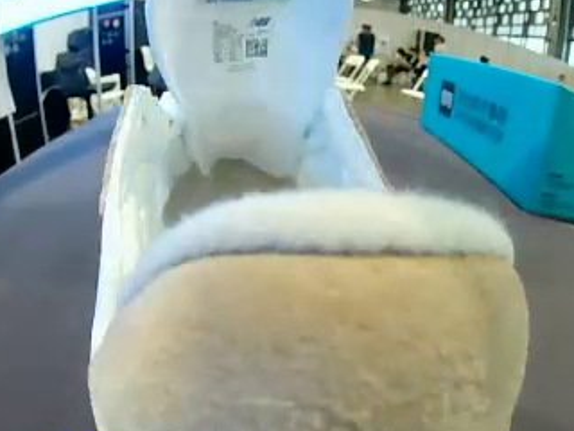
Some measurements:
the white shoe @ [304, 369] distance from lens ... 1.7 in
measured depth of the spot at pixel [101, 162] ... 16.7 in
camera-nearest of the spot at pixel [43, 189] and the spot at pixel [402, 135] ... The spot at pixel [43, 189]
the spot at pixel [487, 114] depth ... 16.4 in
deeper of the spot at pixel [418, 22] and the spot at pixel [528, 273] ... The spot at pixel [418, 22]
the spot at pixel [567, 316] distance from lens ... 7.5 in
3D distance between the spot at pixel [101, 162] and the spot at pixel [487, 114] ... 18.7 in
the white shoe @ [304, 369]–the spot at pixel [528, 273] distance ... 10.2 in
